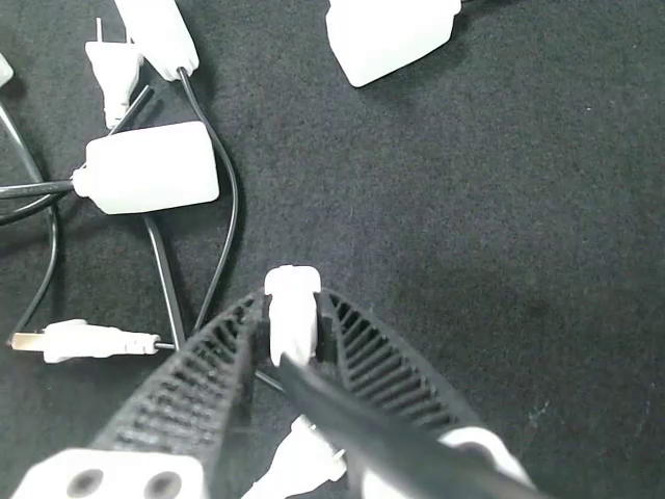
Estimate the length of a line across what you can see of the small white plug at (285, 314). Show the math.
Physical size ≈ 1.3 cm
Endpoints: (269, 316), (316, 313)
Size in the image = √((316 − 269)² + (316 − 313)²) = 47 px
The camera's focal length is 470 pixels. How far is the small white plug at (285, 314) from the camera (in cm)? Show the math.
Depth = focal length × physical size ÷ size in the image = 470 × 1.3 ÷ 47 = 13.0 cm
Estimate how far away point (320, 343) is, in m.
0.124
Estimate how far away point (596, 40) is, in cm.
20.0
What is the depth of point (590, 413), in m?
0.163
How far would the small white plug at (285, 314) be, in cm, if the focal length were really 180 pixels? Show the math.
Depth = focal length × physical size ÷ size in the image = 180 × 1.3 ÷ 47 = 5.0 cm
